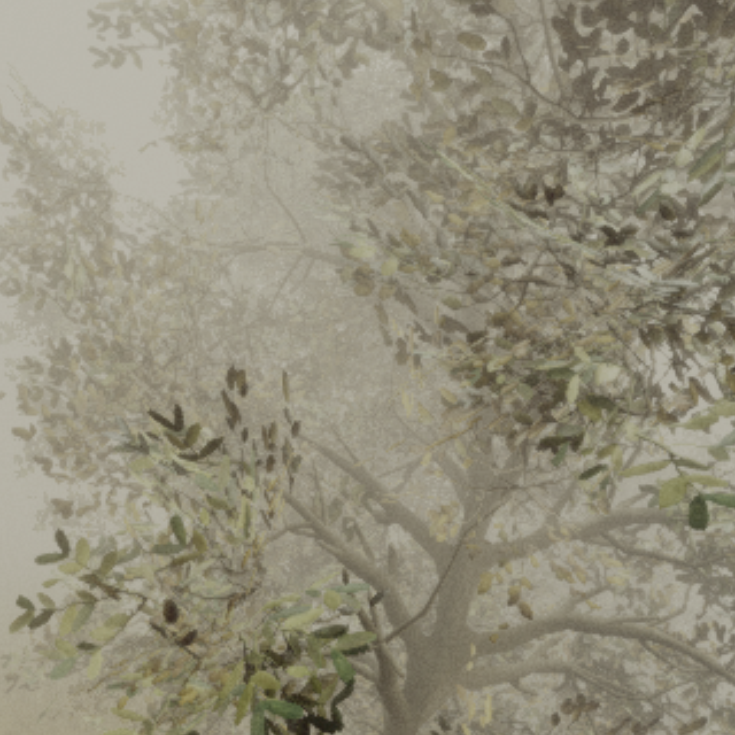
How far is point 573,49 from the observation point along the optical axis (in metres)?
4.29

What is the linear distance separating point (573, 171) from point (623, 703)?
29.7 feet

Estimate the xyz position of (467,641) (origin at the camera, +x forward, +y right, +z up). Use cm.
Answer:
(824, 111, -315)

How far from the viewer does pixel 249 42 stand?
614 cm

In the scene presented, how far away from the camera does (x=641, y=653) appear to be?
9940 mm

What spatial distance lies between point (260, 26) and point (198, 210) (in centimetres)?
237

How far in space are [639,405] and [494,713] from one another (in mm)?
6698

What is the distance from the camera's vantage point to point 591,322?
3.66 m

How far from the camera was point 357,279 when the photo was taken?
18.7ft

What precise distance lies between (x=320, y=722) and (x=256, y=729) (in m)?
0.68

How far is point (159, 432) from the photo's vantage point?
4.71m

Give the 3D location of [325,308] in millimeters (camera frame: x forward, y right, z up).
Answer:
(10235, -625, 766)

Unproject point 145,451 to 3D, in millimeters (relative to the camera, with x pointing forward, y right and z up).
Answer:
(3910, -1221, -470)

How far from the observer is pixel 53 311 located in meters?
14.2

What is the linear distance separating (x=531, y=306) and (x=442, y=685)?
5435 mm

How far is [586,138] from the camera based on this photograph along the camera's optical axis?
17.9 ft
